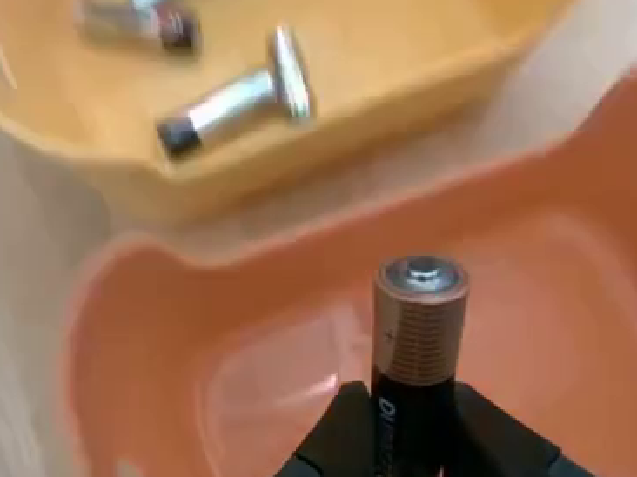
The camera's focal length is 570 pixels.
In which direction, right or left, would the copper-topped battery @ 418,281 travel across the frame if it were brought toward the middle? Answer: left
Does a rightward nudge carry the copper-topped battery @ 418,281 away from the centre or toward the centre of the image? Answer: away from the centre
